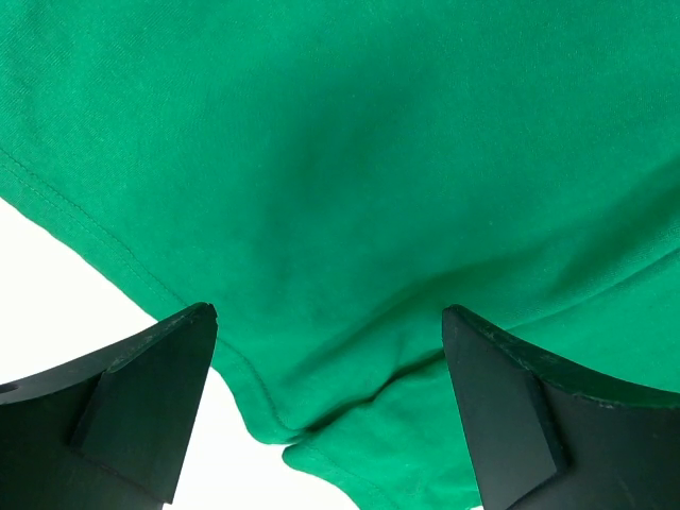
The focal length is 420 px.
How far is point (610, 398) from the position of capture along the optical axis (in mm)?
62

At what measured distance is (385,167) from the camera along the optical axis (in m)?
0.150

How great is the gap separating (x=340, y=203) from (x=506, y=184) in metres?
0.060

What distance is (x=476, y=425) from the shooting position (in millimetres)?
110

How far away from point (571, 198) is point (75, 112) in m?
0.187

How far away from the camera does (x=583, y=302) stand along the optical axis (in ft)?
0.524

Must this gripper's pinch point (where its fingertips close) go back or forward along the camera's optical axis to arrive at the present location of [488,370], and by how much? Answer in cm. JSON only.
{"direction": "back", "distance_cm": 4.9}

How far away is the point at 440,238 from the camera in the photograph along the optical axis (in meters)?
0.160

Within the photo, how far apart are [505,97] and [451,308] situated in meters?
0.070

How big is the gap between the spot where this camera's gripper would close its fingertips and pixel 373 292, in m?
0.035

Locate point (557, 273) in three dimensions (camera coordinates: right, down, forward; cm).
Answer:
(8.0, 0.5, 15.4)

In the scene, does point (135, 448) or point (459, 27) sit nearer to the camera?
point (135, 448)

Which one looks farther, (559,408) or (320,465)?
(320,465)

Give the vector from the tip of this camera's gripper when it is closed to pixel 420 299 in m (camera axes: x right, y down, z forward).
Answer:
(0.038, 0.000, 0.025)

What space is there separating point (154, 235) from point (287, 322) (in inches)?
2.81

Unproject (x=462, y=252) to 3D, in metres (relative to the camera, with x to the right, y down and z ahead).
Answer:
(0.046, -0.003, 0.161)

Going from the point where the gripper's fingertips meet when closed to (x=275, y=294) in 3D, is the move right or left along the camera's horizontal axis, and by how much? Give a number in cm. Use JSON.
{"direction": "left", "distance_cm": 2.5}

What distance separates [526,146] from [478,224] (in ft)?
0.104

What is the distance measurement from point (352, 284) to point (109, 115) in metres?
0.116

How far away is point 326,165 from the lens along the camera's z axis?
154 mm

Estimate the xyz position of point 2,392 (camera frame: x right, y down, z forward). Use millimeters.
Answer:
(-60, 23, 73)

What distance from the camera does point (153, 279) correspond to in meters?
0.197

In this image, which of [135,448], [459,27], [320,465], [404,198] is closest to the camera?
[135,448]

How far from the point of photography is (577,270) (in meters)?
0.151

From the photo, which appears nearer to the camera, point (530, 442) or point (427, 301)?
point (530, 442)

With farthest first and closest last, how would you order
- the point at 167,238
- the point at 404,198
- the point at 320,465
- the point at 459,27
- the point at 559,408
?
the point at 320,465 → the point at 167,238 → the point at 404,198 → the point at 459,27 → the point at 559,408

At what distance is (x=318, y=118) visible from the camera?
0.146 meters
